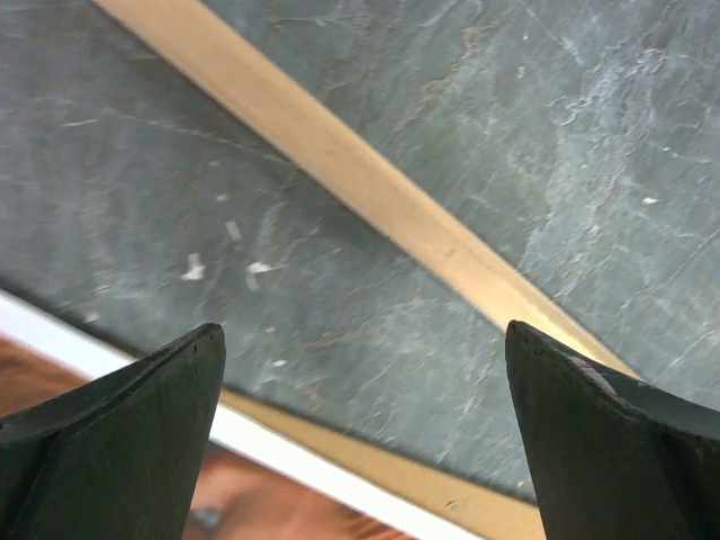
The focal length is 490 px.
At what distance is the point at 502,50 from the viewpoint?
0.173 m

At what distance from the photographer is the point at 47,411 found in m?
0.083

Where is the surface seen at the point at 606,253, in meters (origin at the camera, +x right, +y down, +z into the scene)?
(0.102, -0.007, 0.198)

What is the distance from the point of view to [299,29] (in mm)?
167

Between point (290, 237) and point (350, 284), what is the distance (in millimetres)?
30

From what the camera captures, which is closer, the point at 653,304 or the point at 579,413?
the point at 579,413

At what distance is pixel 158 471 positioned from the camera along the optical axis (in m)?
0.101

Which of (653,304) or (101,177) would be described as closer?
(101,177)

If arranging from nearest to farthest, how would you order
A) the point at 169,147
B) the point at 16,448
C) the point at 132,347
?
the point at 16,448 → the point at 169,147 → the point at 132,347

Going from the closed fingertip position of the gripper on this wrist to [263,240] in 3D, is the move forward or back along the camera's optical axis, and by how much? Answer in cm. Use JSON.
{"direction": "forward", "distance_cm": 4.0}

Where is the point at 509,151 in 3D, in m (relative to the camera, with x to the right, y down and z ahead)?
(0.057, -0.045, 0.184)

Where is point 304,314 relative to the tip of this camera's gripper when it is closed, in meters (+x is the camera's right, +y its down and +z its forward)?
(-0.024, -0.001, 0.050)

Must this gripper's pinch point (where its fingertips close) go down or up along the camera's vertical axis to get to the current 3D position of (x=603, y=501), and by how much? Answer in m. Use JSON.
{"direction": "down", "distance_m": 0.023}

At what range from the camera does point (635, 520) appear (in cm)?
7.6

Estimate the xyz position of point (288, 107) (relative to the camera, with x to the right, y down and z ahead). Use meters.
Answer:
(-0.025, -0.058, 0.174)

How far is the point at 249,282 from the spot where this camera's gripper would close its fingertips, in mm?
65

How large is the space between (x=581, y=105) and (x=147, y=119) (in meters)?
0.159

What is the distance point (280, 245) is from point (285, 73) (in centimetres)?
6.3

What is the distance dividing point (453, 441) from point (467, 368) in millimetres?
38

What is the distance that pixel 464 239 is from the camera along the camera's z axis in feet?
0.633

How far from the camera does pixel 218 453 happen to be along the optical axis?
8.39 inches

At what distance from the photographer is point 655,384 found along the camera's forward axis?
21.9 cm

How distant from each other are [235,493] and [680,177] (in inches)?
9.14

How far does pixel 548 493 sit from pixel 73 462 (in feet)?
0.322

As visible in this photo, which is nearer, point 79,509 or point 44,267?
point 79,509

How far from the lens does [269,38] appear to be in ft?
0.550

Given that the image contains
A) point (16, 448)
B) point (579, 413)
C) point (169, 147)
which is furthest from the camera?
point (169, 147)
